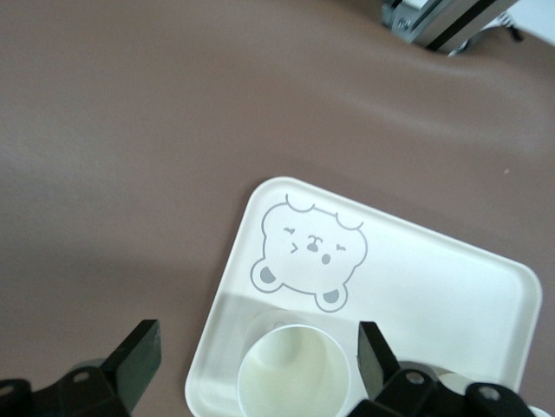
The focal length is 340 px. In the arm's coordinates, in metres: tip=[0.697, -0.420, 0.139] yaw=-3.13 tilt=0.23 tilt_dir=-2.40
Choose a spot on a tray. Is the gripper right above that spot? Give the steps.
Tray: at (453, 306)
Going straight down, the gripper lands at: (243, 294)
Error right in the picture: about 0.206 m
Error up in the picture: about -0.022 m
Picture right, in the arm's axes = (cos(yaw), sin(yaw)) = (cos(-3.13), sin(-3.13)) = (-1.000, -0.012)
Picture up, in the arm's axes = (-sin(yaw), cos(yaw)) = (0.012, -1.000)
Move = error right * picture right + error up * picture up = 0.206 * (-1.000, -0.012) + (-0.022) * (0.012, -1.000) = (-0.206, 0.020) m
New position = tip + move = (0.697, -0.420) + (-0.206, 0.020) = (0.491, -0.400) m
Distance to move = sqrt((-0.206)^2 + 0.020^2) = 0.207 m
Lined up (within 0.02 m)? 0.207 >= 0.02, so no
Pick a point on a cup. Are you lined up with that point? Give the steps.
Cup: at (293, 373)
Going straight down, the gripper lands at: (243, 294)
Error right in the picture: about 0.041 m
Error up in the picture: about -0.065 m
Picture right, in the arm's axes = (cos(yaw), sin(yaw)) = (cos(-3.13), sin(-3.13)) = (-1.000, -0.012)
Picture up, in the arm's axes = (-sin(yaw), cos(yaw)) = (0.012, -1.000)
Move = error right * picture right + error up * picture up = 0.041 * (-1.000, -0.012) + (-0.065) * (0.012, -1.000) = (-0.042, 0.065) m
New position = tip + move = (0.697, -0.420) + (-0.042, 0.065) = (0.655, -0.355) m
Distance to move = sqrt((-0.042)^2 + 0.065^2) = 0.077 m
Lined up (within 0.02 m)? 0.077 >= 0.02, so no
